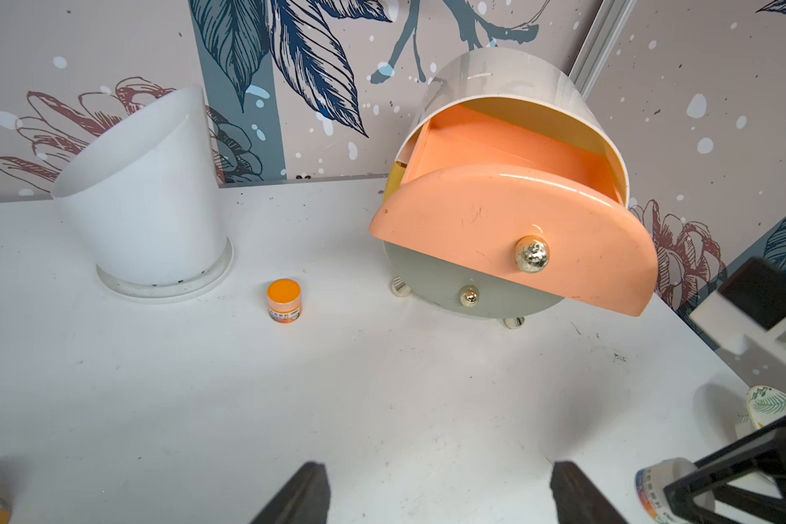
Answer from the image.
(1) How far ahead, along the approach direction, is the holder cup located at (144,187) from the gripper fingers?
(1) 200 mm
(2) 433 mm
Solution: 1
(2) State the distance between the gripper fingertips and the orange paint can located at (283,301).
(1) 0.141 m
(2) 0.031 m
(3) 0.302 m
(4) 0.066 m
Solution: 3
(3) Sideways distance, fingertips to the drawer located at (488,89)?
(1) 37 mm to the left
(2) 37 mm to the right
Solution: 2
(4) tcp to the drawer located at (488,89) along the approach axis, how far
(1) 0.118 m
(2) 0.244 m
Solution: 2
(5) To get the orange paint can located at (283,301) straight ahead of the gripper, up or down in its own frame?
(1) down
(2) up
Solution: 1
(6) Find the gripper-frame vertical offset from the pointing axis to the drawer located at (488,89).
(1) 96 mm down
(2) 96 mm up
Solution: 2
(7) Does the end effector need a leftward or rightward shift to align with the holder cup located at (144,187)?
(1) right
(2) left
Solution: 2
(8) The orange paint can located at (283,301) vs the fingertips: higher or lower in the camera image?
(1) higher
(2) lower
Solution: 1
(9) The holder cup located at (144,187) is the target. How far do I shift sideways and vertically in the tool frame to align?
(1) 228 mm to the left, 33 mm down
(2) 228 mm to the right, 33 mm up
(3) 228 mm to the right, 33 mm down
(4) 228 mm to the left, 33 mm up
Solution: 4
